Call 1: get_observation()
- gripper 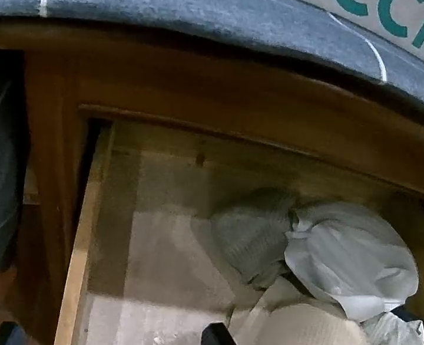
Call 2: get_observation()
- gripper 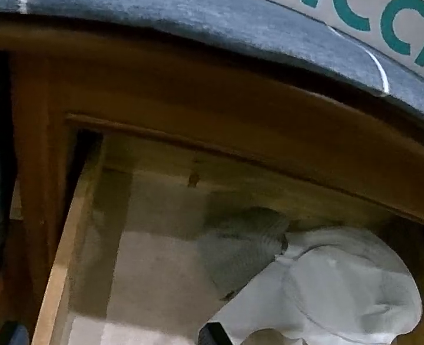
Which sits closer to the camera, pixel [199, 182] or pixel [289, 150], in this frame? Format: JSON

{"answer": "pixel [289, 150]"}

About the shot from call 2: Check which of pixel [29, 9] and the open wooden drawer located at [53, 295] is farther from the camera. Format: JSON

{"answer": "open wooden drawer located at [53, 295]"}

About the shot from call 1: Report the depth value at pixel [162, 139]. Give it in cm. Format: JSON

{"answer_cm": 36.9}

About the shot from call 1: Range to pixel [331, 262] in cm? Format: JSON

{"answer_cm": 30.0}

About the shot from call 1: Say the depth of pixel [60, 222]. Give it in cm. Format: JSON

{"answer_cm": 28.7}

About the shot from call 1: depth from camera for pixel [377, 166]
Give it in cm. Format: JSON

{"answer_cm": 23.9}

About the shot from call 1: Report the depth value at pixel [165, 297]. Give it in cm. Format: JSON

{"answer_cm": 29.2}

